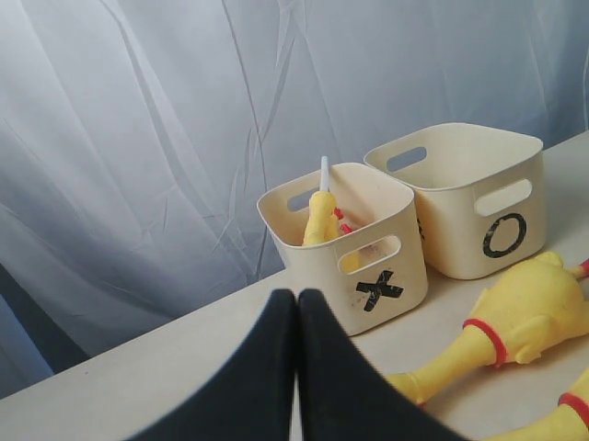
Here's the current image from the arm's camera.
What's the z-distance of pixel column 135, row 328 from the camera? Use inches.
39.6
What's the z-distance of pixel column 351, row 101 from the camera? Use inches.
34.3
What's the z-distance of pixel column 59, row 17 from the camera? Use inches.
27.6
